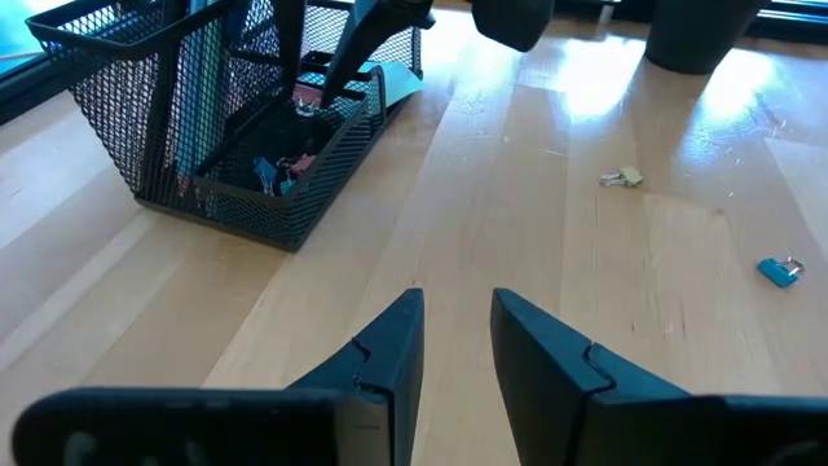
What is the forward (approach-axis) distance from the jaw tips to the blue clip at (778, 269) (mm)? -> Estimated 100 millimetres.
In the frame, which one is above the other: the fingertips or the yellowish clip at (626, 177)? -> In the frame, the yellowish clip at (626, 177) is above the fingertips.
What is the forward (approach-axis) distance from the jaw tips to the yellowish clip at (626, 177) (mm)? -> Estimated 168 millimetres.
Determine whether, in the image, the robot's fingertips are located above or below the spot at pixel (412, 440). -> The robot's fingertips appear above the spot at pixel (412, 440) in the image.
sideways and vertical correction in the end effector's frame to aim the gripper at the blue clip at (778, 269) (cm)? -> It's 17.6 centimetres to the right and 3.4 centimetres down in the gripper's frame.
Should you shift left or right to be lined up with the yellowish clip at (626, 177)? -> right
